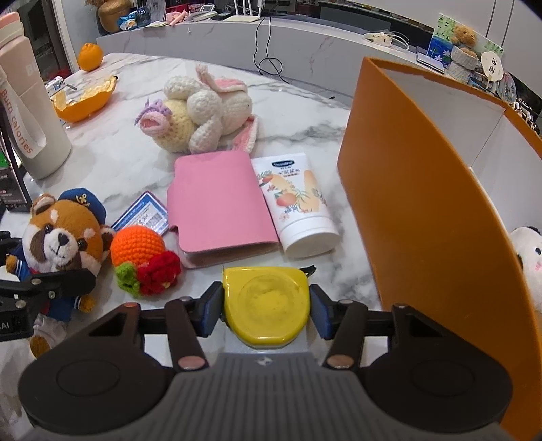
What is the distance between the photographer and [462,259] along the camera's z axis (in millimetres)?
87

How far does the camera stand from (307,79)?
46.15 inches

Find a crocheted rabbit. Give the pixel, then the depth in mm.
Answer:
(199,112), 205 mm

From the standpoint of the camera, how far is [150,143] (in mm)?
270

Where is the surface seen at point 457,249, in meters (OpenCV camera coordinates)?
(0.086, 0.010, 0.091)

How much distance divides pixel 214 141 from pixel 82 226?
0.14 m

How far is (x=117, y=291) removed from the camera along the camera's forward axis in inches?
6.57

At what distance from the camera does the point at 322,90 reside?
1.15 m

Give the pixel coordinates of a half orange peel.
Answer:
(84, 98)

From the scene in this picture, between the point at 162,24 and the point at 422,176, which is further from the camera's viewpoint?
the point at 162,24

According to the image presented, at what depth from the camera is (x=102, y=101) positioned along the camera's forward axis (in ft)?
1.05

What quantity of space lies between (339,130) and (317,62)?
107.8 cm

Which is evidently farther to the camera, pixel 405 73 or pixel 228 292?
pixel 405 73

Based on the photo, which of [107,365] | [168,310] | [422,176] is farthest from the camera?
[422,176]

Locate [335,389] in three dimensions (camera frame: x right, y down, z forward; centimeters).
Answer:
(1.5, 3.6, 4.6)

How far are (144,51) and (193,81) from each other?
6.465 ft

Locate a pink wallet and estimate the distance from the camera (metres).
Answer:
(220, 204), 0.191 metres

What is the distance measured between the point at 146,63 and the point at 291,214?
55.8cm

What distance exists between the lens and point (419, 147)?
0.11 meters

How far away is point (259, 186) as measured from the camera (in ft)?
0.70
